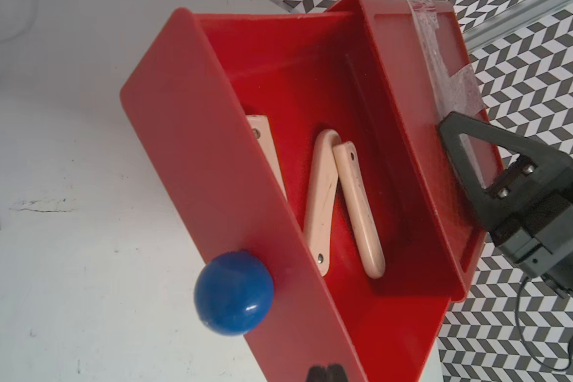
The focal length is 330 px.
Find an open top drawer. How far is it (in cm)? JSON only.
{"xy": [200, 157], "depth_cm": 13.2}
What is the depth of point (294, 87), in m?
0.218
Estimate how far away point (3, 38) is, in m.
0.244
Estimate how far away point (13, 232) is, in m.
0.226
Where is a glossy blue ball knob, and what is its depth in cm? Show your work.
Position in the image: (234, 293)
Opposite edges: (202, 269), (264, 318)
Span in the image = sqrt((264 - 202)^2 + (318 - 269)^2) = 79 px
Real span: about 2.9 cm
Distance = focal length * real span / span in the image = 330 * 2.9 / 79 = 12.1 cm
